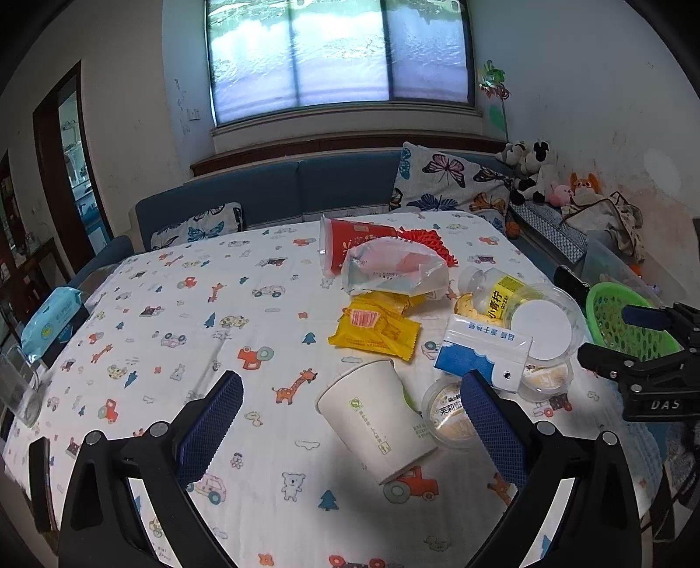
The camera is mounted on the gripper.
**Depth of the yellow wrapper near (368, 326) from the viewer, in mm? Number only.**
291

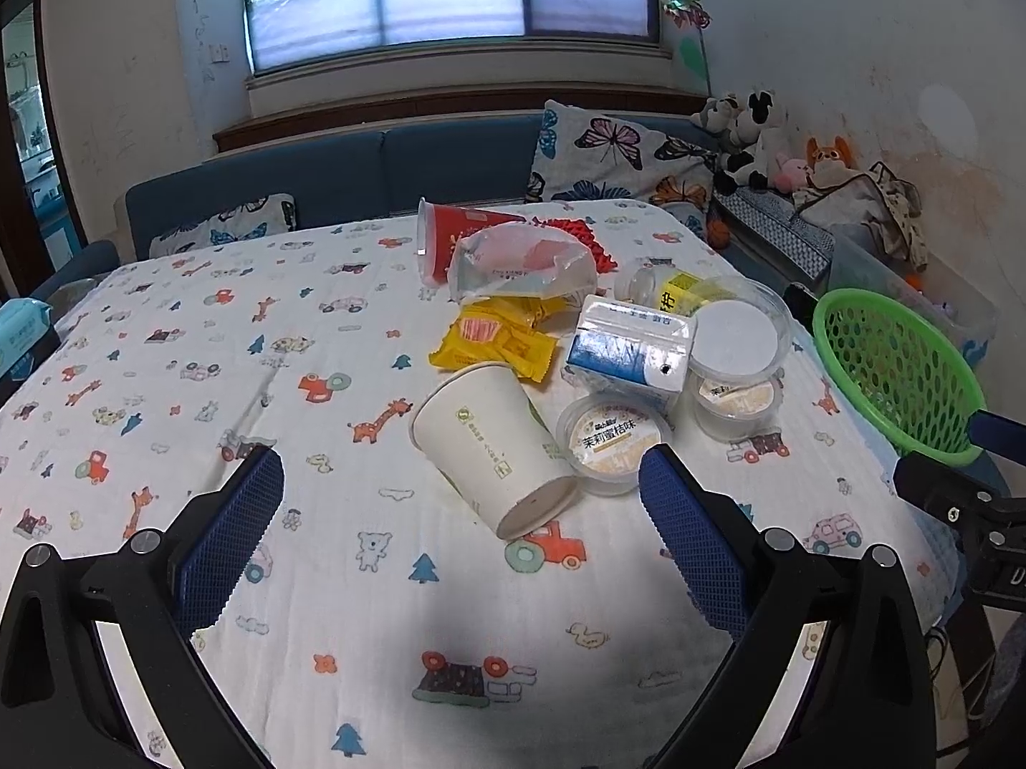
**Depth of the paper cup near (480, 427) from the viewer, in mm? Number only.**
226

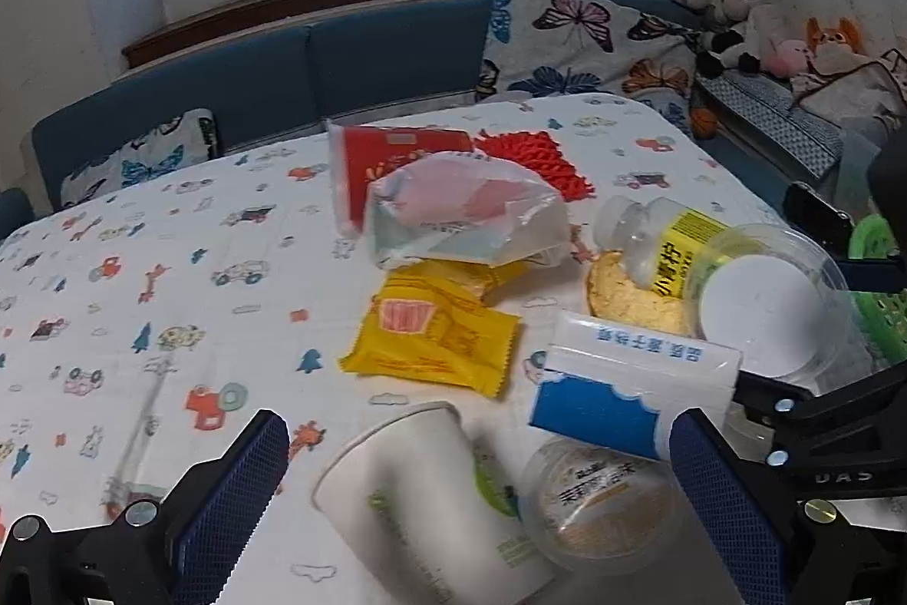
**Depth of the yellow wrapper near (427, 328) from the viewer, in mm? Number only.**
258

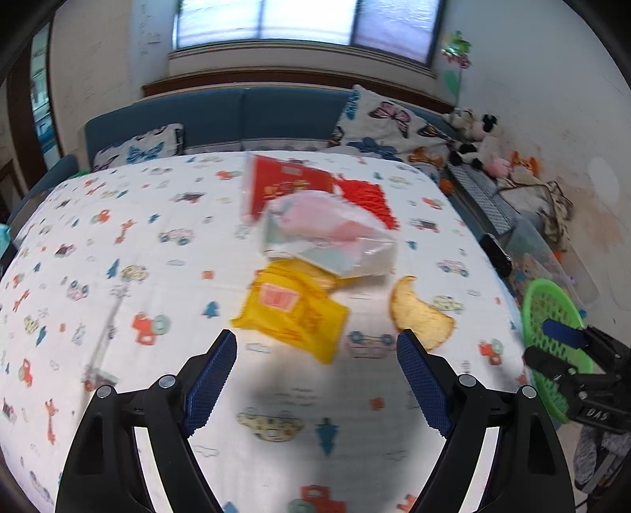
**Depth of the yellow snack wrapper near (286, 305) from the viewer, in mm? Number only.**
202

